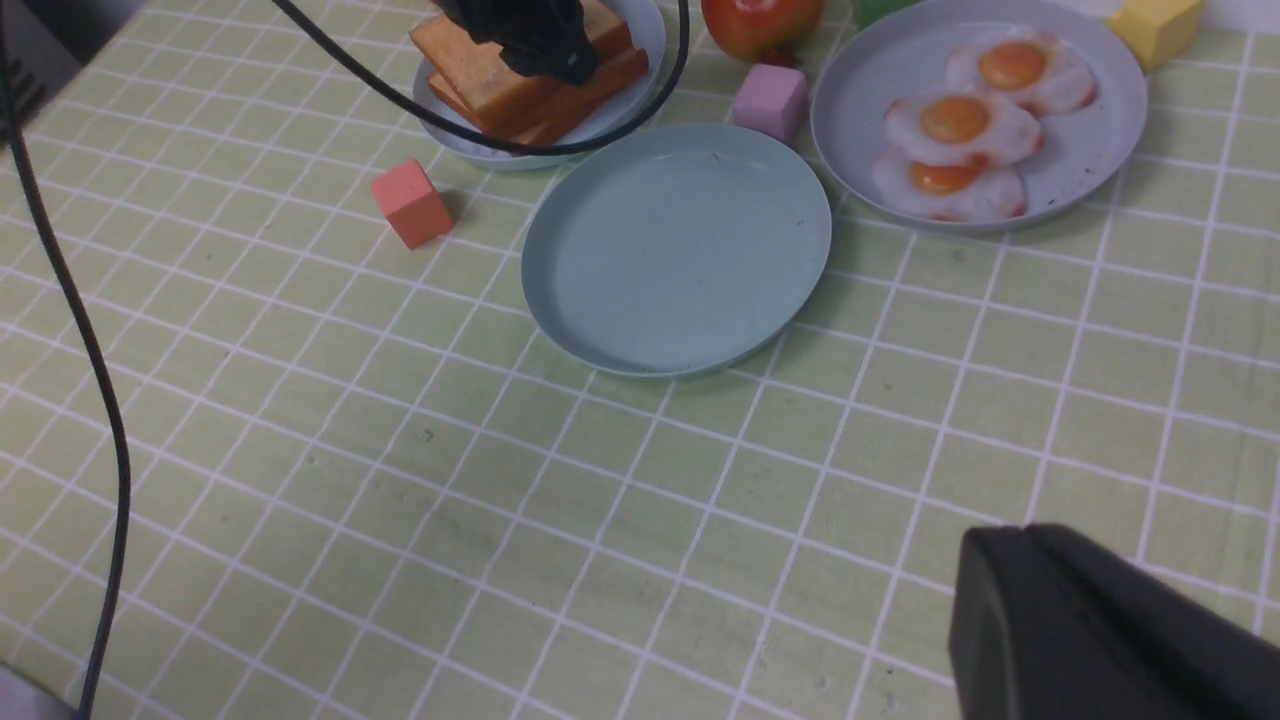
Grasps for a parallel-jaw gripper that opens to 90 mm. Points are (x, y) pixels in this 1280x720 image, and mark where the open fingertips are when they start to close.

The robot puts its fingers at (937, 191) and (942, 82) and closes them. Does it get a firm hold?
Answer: Yes

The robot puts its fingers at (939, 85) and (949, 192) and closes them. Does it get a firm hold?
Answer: Yes

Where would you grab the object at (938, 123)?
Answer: [[898, 172], [1013, 95]]

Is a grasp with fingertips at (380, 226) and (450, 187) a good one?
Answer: Yes

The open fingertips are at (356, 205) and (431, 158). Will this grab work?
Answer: No

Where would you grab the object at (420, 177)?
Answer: [[381, 233], [456, 193]]

